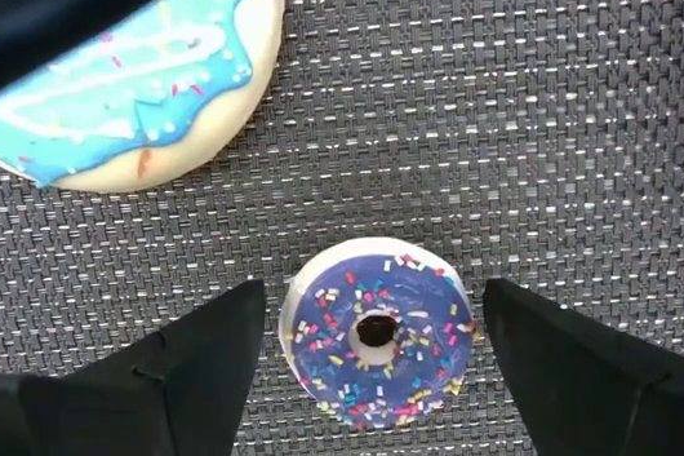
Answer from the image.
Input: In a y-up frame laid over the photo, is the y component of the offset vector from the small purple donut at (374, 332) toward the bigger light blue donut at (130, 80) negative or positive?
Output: positive
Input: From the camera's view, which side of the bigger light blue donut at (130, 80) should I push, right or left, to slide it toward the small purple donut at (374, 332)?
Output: left
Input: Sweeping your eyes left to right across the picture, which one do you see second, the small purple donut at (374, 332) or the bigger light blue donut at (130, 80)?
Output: the small purple donut
